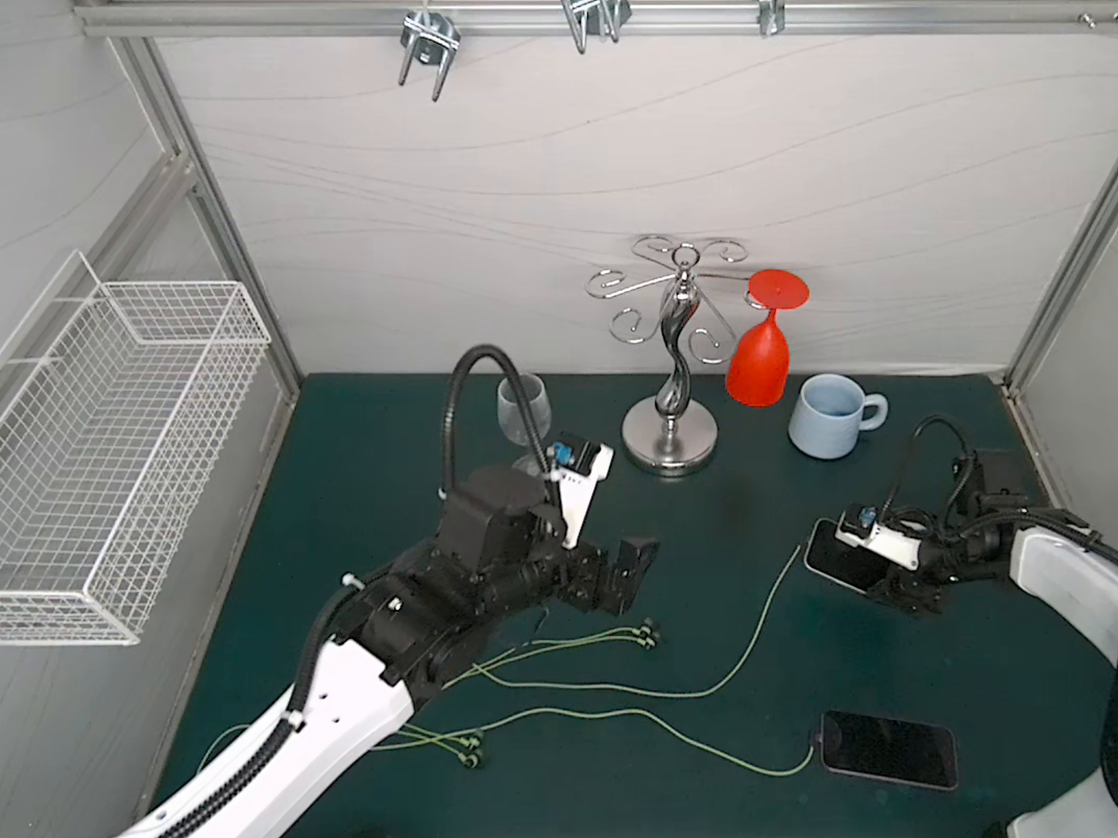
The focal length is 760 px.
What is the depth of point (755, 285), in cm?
93.4
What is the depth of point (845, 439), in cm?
113.8
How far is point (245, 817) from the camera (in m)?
0.426
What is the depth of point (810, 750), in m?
0.860
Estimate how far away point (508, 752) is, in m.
0.862
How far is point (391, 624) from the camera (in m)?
0.513
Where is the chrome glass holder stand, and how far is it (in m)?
(675, 436), 1.158 m
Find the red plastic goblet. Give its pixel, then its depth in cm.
(759, 358), 99.3 cm
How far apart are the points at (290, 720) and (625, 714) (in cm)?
49.1
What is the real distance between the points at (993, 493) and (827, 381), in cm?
40.8
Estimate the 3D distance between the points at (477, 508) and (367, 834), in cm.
36.6
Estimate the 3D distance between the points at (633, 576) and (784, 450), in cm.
57.5
